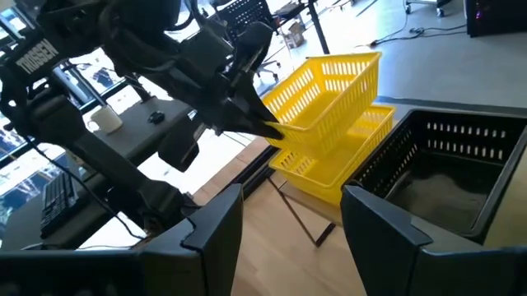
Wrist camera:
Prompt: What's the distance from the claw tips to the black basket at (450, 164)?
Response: 295 millimeters.

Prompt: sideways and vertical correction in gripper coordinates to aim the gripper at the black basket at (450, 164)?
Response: Right 208 millimeters; down 74 millimeters.

